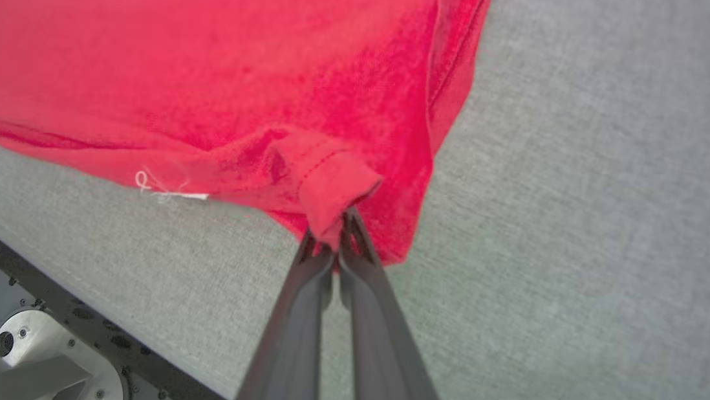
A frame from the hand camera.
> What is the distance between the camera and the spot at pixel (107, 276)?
13.8 centimetres
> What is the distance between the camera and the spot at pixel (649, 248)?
12.8 centimetres
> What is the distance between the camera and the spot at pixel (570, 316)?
12.5 centimetres
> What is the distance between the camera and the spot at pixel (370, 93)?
13.2 centimetres
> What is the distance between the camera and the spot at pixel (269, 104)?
13.3 centimetres
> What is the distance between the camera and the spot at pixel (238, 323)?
13.1 centimetres
